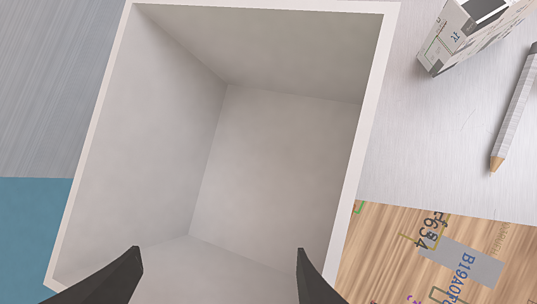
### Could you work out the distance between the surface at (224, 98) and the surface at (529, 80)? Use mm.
298

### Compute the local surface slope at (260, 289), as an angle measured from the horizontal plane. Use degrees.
90

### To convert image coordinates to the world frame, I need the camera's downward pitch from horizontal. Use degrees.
72

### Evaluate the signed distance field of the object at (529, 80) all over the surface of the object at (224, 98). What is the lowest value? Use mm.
110

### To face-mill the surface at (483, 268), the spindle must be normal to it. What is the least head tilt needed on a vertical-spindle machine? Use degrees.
0

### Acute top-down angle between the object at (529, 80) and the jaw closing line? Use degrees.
69

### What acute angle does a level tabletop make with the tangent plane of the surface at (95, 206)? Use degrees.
90

